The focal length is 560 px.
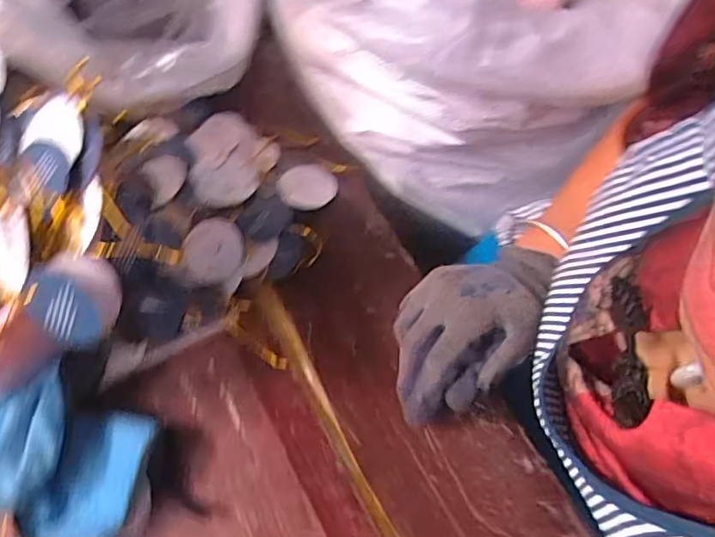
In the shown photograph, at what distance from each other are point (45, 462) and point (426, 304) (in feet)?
0.970

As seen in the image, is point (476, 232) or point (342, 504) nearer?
point (342, 504)

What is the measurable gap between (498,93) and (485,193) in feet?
0.477

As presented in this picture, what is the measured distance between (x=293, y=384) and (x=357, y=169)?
0.701 feet

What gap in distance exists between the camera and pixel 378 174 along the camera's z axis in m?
0.547

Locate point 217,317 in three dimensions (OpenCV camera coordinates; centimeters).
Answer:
(-11.5, 4.0, 45.2)

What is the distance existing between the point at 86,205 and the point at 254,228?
0.174m

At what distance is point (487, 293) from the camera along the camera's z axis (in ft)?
1.371

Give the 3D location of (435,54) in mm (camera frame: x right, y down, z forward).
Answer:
(57, -156, 405)

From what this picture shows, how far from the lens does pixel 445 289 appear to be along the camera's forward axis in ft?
1.402

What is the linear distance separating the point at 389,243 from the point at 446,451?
17.7 centimetres

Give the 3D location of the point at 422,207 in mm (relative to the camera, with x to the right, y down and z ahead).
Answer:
(67, -63, 583)

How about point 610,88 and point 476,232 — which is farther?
point 476,232

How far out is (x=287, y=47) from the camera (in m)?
0.533

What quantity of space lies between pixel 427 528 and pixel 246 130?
0.377 metres

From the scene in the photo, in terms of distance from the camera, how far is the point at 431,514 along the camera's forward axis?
16.59 inches

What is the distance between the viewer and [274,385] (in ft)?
1.476

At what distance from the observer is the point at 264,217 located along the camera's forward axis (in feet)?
1.600

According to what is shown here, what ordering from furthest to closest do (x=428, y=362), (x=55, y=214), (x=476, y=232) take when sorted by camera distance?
1. (x=476, y=232)
2. (x=428, y=362)
3. (x=55, y=214)

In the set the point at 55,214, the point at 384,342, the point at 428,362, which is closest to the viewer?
the point at 55,214

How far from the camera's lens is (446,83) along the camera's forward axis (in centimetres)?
42.7

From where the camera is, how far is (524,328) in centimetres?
41.6
